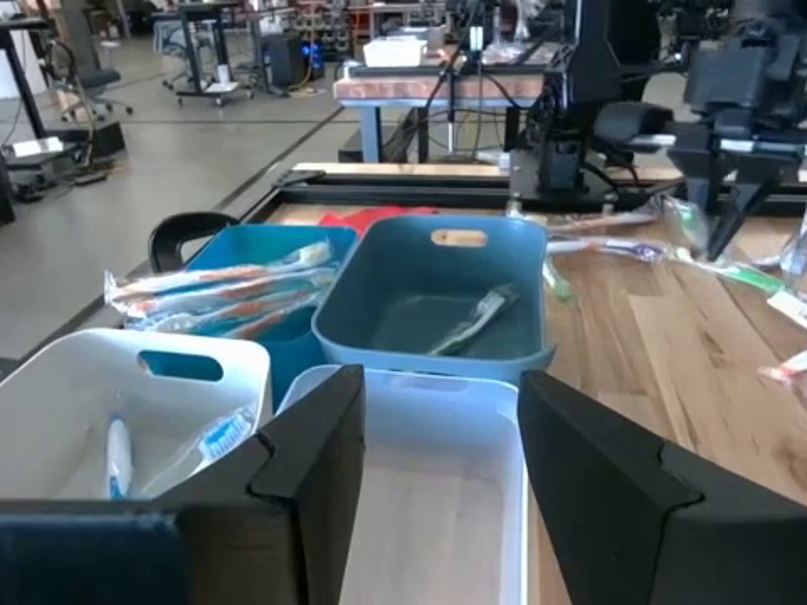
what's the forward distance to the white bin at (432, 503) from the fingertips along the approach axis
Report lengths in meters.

0.153m ahead.

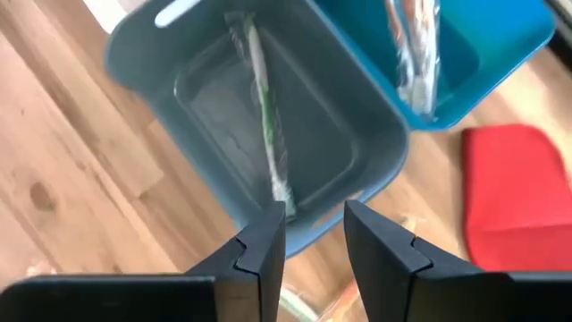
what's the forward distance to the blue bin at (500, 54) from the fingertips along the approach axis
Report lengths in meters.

0.171m ahead.

